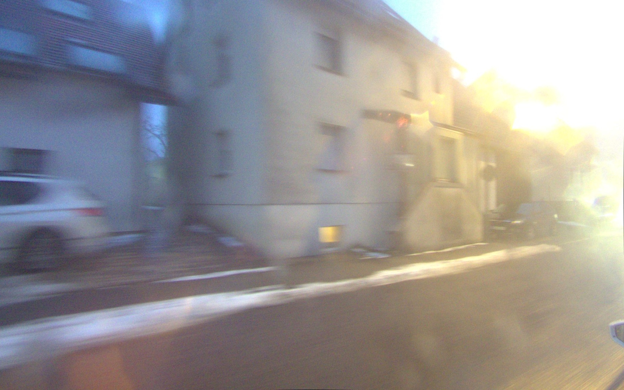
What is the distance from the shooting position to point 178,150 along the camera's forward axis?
12777 mm

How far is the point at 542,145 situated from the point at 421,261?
1935cm

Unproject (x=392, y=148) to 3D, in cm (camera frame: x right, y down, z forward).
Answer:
(211, -127, 861)

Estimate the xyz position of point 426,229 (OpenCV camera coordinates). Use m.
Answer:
(3.28, 0.92, 9.37)

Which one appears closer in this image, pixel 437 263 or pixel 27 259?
pixel 27 259

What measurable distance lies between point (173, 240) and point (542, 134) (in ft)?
77.6

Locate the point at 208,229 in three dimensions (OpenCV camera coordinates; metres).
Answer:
(-3.18, 0.91, 9.56)

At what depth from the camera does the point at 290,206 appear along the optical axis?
26.5ft

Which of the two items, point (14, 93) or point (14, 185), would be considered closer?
point (14, 185)

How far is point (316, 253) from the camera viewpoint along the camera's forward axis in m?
8.48

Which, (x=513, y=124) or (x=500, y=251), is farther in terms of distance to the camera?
(x=513, y=124)

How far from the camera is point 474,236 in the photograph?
11.2 meters

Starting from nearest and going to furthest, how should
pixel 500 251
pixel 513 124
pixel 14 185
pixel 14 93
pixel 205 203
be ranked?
pixel 14 185 < pixel 14 93 < pixel 500 251 < pixel 205 203 < pixel 513 124

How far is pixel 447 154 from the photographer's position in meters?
10.7

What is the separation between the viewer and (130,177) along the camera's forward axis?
8.68m

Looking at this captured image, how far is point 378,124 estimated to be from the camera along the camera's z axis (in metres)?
10.1

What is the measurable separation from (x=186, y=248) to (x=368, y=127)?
20.1 feet

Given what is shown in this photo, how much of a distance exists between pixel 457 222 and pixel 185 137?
33.2 feet

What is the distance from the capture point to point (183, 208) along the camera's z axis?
12.4 meters

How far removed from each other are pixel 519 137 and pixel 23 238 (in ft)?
85.6

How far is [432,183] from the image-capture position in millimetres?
9622

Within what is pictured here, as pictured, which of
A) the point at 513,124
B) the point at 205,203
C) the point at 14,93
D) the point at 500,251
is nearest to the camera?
the point at 14,93

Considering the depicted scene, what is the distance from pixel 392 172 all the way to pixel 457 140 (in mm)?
3440
